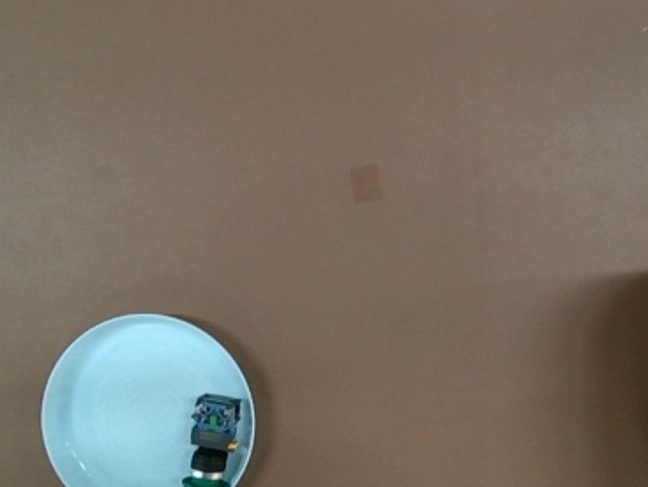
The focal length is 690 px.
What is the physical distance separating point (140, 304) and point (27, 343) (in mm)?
108

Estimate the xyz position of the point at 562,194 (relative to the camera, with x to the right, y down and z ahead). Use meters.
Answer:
(0.201, -0.041, 0.565)

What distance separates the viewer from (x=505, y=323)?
56.8 centimetres

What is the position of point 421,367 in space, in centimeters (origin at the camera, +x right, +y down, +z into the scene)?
(8.4, 10.7, 57.5)

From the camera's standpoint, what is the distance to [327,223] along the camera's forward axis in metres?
0.59

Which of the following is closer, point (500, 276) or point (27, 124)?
point (500, 276)

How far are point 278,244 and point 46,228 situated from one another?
0.20 meters

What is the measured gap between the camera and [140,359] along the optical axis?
1.971 ft

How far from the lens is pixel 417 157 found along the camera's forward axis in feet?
1.90

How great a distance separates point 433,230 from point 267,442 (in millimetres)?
232

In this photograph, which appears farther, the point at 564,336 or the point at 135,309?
the point at 135,309

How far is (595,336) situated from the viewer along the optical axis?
558mm

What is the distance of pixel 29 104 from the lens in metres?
0.62

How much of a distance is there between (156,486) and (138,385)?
8.9 centimetres

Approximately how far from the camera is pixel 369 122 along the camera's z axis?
586mm

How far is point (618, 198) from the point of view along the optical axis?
559mm

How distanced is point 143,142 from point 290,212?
141 mm

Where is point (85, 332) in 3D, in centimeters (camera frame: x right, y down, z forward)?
(-20.7, 7.9, 61.2)

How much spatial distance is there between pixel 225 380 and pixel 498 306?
0.24 meters

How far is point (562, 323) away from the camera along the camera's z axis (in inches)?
22.12
